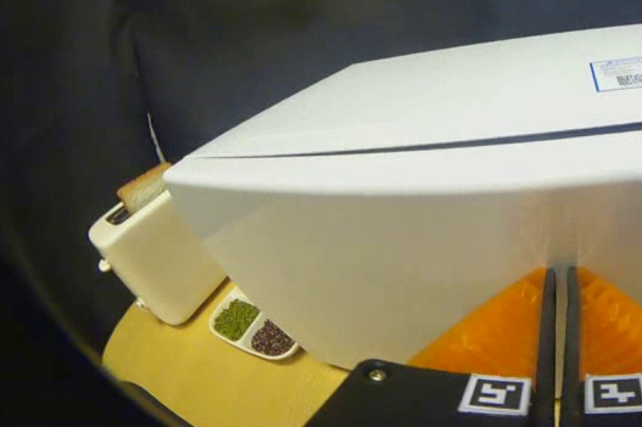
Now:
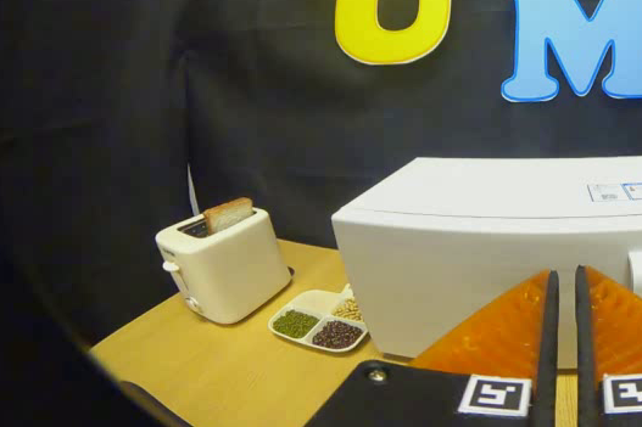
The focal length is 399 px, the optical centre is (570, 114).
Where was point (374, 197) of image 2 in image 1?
[246, 132]
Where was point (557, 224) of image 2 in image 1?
[502, 154]
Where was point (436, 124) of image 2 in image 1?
[395, 25]
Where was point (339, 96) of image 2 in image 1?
[276, 15]
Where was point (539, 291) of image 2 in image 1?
on the gripper
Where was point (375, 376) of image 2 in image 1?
on the gripper
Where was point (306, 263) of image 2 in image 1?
hidden
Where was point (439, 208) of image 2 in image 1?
[295, 139]
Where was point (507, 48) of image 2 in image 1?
out of view
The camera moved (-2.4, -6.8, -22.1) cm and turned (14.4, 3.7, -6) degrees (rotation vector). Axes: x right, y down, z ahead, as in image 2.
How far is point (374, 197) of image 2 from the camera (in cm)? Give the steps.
Match in image 1: (246, 132)
Lens distortion: too large to triangulate
Depth by eye: about 39.7 cm
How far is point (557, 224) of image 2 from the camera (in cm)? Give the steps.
Match in image 1: (502, 154)
Lens distortion: too large to triangulate
Depth by eye: about 34.7 cm
